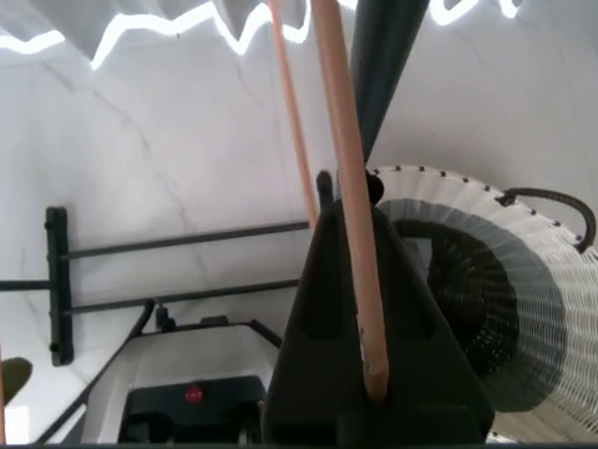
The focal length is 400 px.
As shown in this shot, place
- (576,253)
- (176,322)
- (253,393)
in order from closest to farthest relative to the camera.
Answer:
(576,253) < (253,393) < (176,322)

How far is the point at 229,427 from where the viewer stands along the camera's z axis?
79.2cm

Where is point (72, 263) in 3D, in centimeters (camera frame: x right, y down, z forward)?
(-58.6, 10.2, 106.2)

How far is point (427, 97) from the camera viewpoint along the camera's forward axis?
1038 millimetres

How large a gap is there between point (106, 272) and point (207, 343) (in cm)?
44.9

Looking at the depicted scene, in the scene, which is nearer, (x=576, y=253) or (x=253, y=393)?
(x=576, y=253)

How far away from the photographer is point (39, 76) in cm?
110.0

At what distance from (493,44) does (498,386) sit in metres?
0.849

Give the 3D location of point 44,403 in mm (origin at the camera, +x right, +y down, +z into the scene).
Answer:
(-646, 454, 1035)

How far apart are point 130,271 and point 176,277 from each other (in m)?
0.122

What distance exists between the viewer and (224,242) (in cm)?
103.9

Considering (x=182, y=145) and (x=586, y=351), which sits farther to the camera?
(x=182, y=145)

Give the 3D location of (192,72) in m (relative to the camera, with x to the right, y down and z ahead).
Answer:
(-0.283, -0.402, 1.079)

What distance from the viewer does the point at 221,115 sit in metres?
1.068

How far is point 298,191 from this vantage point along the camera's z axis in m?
1.039

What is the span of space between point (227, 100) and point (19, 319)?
0.782 metres

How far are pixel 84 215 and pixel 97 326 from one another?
0.949ft

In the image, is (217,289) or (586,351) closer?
(586,351)

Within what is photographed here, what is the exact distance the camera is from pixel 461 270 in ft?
3.035

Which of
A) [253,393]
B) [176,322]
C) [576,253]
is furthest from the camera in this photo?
[176,322]

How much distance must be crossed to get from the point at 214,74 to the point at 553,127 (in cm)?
89.9

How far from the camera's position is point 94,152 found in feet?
3.547

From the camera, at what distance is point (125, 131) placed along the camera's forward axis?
1.080m
